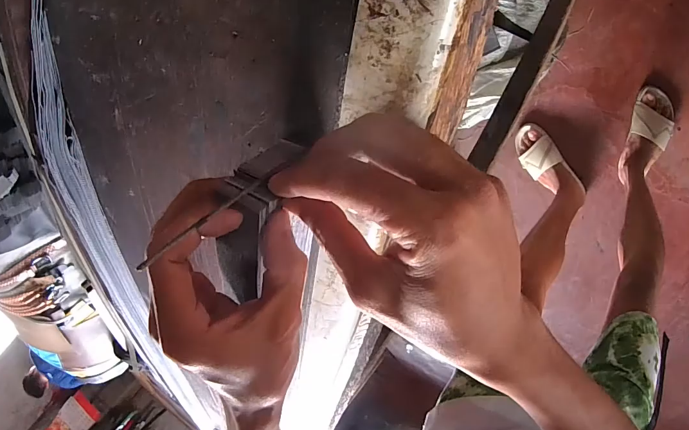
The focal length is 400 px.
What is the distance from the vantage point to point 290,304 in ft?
0.62

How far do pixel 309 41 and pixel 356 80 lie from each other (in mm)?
30

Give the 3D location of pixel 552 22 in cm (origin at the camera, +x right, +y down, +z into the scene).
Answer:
(29.9, -29.4, 47.3)

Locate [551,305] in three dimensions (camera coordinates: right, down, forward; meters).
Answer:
(0.720, 0.290, 1.211)

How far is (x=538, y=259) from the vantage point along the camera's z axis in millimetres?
705

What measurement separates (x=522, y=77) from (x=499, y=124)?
0.257 ft

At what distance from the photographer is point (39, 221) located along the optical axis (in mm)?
737

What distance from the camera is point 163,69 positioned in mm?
245

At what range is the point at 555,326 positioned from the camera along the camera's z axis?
1.23 metres

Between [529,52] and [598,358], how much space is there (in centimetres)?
44.6

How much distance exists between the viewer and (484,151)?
50.9cm

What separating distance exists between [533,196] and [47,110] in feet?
3.60

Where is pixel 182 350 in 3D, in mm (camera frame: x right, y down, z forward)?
(-75, 61, 164)

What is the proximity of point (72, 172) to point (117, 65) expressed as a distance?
221 millimetres

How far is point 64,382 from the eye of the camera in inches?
75.42

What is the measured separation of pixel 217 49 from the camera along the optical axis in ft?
0.68

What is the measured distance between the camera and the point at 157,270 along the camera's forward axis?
160 mm
